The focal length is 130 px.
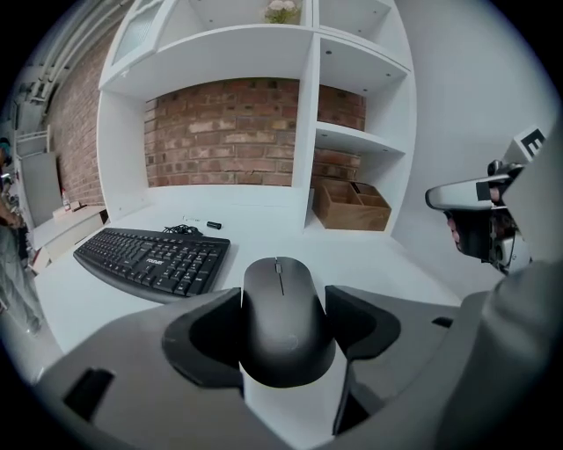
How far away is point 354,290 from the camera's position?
0.076 metres

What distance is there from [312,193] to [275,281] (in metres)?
0.476

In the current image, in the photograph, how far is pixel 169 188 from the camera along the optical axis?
0.490 meters

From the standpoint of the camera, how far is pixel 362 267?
225 mm

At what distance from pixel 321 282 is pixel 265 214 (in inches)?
11.94

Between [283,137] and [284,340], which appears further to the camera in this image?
[283,137]

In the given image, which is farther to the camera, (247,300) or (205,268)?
(205,268)

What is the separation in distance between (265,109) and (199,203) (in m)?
0.476

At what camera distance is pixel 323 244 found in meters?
0.291

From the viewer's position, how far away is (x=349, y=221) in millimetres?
330

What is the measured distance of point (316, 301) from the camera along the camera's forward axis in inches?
3.59

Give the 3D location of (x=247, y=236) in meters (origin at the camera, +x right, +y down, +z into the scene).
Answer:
(-0.081, 0.030, 0.306)

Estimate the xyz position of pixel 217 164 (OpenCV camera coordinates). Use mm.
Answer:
(-290, -268, 536)

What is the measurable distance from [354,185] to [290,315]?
1.403 ft

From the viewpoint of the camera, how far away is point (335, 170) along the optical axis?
22.04 inches

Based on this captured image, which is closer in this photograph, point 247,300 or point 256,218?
point 247,300

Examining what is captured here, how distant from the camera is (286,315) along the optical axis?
76 mm

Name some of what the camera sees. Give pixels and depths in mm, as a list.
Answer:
- dark grey computer mouse (283,316): 75 mm
